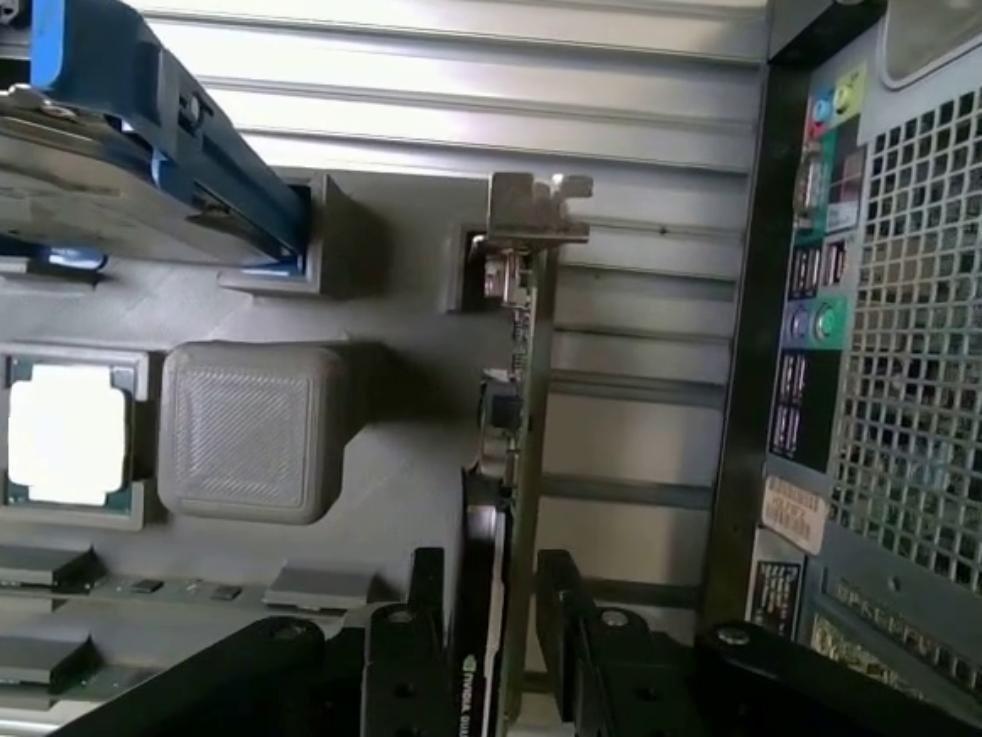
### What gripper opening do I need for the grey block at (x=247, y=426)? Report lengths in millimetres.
30 millimetres

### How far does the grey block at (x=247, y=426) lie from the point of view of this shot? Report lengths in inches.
4.2 inches

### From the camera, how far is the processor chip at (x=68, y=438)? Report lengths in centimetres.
23.5 centimetres

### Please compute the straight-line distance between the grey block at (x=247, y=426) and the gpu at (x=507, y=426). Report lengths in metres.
0.086 metres

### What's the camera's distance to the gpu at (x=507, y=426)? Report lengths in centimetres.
17.7 centimetres

